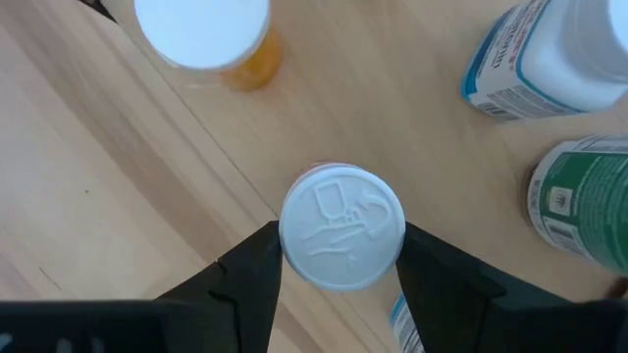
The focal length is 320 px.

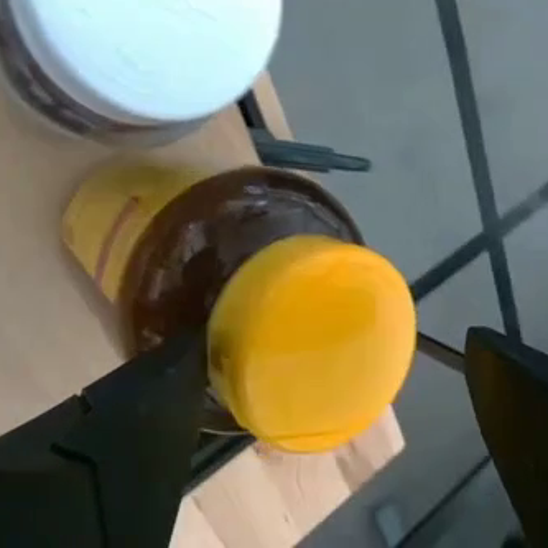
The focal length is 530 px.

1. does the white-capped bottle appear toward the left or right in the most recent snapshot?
Left
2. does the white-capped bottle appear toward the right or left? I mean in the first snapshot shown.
Right
